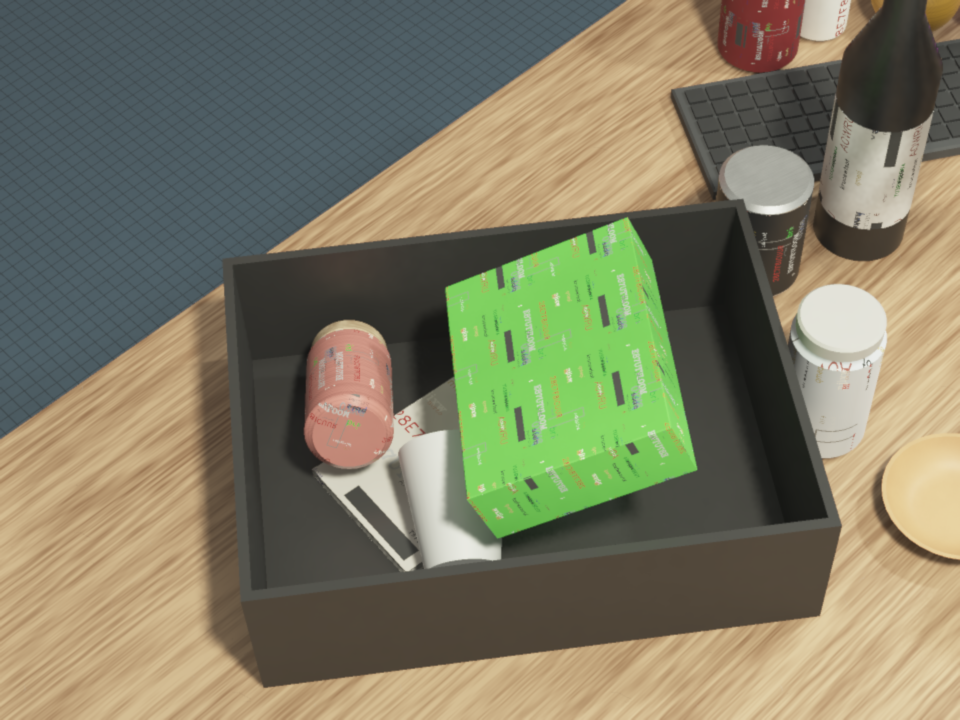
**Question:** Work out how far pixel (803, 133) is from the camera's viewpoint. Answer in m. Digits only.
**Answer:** 1.55

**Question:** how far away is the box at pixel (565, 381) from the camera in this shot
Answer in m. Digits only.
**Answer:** 1.22

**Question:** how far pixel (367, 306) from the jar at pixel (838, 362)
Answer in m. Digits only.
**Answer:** 0.37

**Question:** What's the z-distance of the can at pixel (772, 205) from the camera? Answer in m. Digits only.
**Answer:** 1.38

